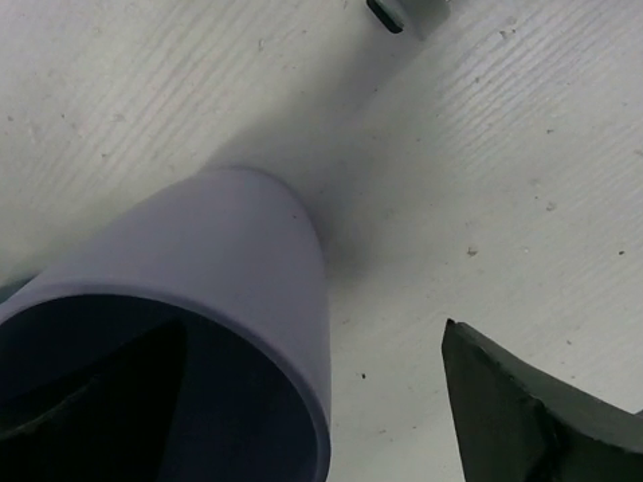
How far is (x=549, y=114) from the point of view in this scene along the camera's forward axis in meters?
0.174

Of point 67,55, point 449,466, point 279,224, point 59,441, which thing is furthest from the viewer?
point 449,466

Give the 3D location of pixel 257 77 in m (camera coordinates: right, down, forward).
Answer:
(-0.021, -0.054, 0.178)

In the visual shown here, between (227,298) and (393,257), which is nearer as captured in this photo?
(227,298)

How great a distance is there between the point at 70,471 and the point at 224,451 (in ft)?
0.219

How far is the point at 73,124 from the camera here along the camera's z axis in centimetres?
19.1

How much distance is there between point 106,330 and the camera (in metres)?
0.155

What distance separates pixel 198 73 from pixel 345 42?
0.050m

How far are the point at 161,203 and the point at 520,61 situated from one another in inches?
4.70

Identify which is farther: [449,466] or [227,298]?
[449,466]

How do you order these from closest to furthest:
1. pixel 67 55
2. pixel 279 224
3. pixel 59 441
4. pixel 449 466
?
pixel 59 441 < pixel 279 224 < pixel 67 55 < pixel 449 466

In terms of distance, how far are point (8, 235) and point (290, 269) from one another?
0.143m

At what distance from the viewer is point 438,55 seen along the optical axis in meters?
0.170

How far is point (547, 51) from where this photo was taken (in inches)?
6.53

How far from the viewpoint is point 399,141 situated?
18.3 cm

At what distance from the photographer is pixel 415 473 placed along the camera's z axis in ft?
0.828

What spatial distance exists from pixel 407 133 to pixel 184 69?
78mm

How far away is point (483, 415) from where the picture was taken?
10.8 centimetres

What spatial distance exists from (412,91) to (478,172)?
0.037 metres

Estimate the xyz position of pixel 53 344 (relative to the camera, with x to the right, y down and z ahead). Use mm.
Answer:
(-68, 26, 133)

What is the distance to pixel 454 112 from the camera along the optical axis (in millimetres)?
177

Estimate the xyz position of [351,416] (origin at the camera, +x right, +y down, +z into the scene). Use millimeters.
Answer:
(14, 82, 240)
